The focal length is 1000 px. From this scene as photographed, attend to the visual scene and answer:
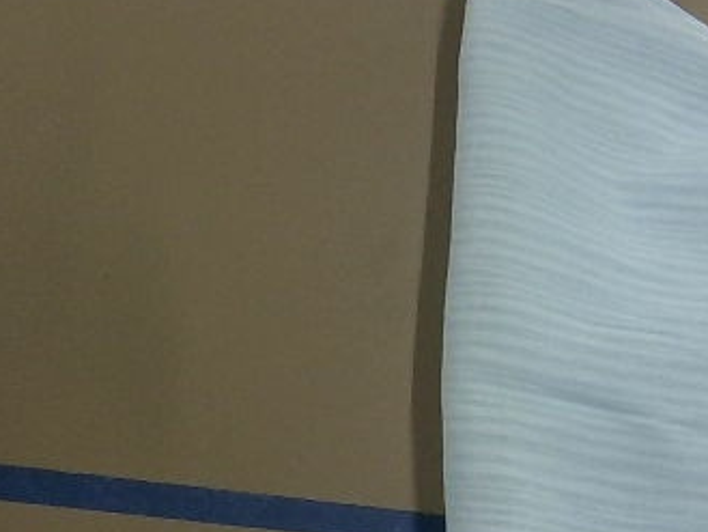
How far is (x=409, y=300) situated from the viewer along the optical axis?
326 mm

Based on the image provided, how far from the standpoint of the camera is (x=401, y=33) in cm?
35.8

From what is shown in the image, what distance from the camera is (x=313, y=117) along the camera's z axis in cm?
33.9

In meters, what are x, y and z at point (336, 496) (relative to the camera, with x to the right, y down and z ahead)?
(-0.005, 0.069, 0.300)

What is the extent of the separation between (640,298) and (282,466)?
0.136 meters

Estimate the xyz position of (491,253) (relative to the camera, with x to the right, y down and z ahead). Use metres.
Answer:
(0.045, -0.004, 0.332)

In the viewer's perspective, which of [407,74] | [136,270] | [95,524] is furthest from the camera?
[407,74]

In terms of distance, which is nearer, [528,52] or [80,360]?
[80,360]

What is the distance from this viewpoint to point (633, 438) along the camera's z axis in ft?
1.070

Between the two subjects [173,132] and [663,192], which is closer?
[173,132]

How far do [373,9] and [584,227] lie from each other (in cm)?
10.8

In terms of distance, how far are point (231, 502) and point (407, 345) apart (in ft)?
0.243

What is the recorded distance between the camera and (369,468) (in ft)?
1.001

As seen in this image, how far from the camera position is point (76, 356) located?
0.972 feet

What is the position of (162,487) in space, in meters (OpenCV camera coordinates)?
(-0.055, 0.064, 0.290)

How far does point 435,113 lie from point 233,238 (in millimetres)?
87

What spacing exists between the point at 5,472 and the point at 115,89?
0.126 metres

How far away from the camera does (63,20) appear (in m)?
0.331

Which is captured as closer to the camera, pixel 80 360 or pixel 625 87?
pixel 80 360

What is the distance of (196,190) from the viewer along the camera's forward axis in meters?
0.321

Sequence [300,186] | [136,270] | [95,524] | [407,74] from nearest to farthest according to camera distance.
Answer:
[95,524]
[136,270]
[300,186]
[407,74]

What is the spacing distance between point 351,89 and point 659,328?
133 millimetres

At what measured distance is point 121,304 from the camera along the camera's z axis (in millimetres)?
304
